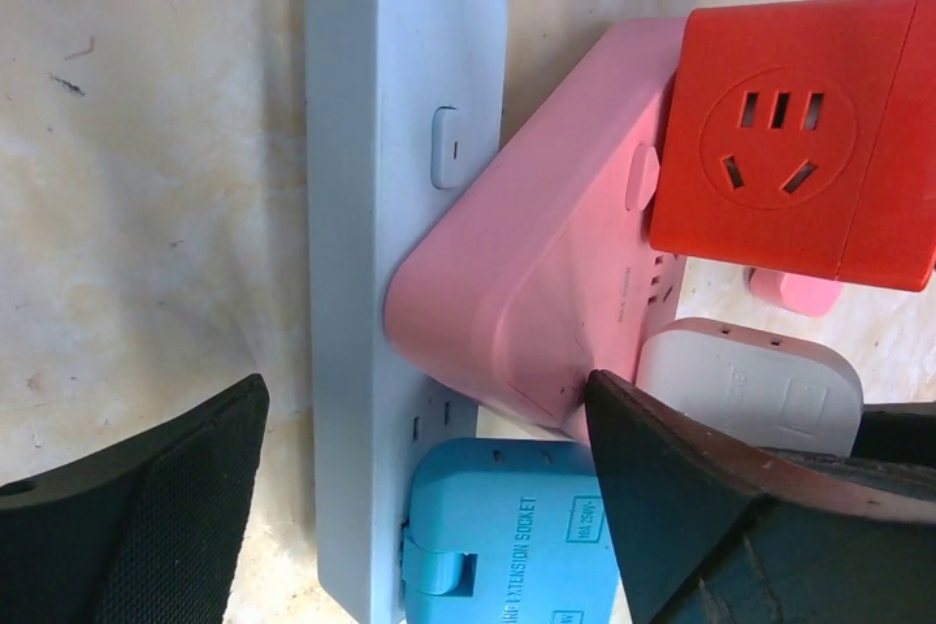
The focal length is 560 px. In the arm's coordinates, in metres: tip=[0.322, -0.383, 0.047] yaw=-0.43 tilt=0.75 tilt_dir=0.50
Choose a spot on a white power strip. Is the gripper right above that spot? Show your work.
White power strip: pixel (389, 234)
Where the gripper would land: (429, 384)
Offset right in the picture ≈ -0.015 m
Offset up in the picture ≈ 0.043 m
Picture right, in the arm's axes = (cos(yaw), sin(yaw)) = (cos(-0.43), sin(-0.43)) = (0.909, -0.417)
Picture up, in the arm's axes = (-sin(yaw), cos(yaw)) = (0.417, 0.909)
Move = offset right × picture right + offset up × picture up = -0.015 × (0.909, -0.417) + 0.043 × (0.417, 0.909) = (0.004, 0.045) m
New position = tip + move = (0.322, -0.383) + (0.004, 0.045) = (0.326, -0.338) m
Length of the move = √(0.004² + 0.045²) = 0.045 m
Lined up (within 0.02 m)? 0.045 ≥ 0.02, so no
